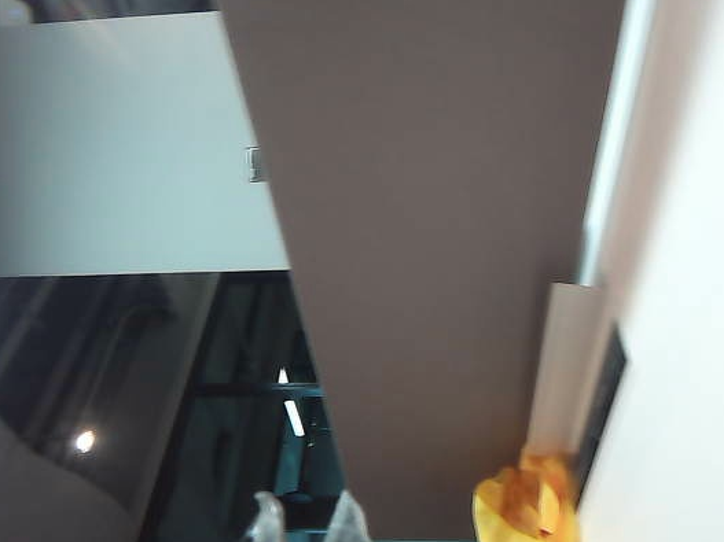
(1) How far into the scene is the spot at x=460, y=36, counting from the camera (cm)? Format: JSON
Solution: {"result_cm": 49.7}
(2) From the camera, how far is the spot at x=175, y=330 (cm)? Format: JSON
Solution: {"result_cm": 422.1}
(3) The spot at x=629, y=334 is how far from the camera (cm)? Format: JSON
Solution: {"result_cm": 58.1}
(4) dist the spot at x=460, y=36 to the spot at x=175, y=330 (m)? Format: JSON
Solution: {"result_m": 3.999}
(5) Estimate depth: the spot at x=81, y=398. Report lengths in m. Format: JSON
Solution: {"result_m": 3.709}
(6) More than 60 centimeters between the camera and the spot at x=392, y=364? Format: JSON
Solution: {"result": true}
